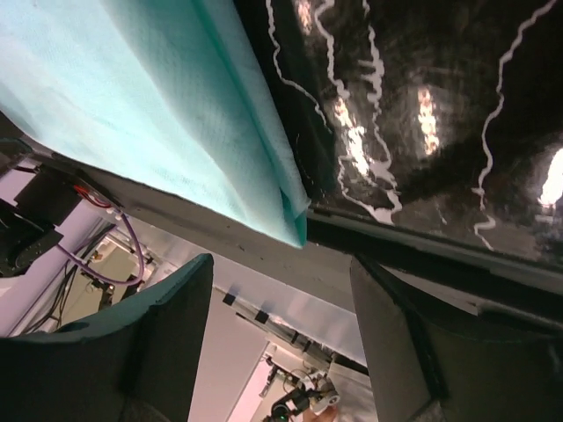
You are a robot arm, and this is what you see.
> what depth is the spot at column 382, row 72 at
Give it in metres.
roughly 0.078 metres
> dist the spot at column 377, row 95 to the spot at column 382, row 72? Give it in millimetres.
roughly 7 millimetres
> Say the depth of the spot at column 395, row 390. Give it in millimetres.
roughly 90 millimetres
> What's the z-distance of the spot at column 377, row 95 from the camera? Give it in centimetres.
roughly 8.5 centimetres
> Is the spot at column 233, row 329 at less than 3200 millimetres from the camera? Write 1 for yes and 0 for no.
1
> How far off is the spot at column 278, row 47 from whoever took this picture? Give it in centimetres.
roughly 8.7 centimetres
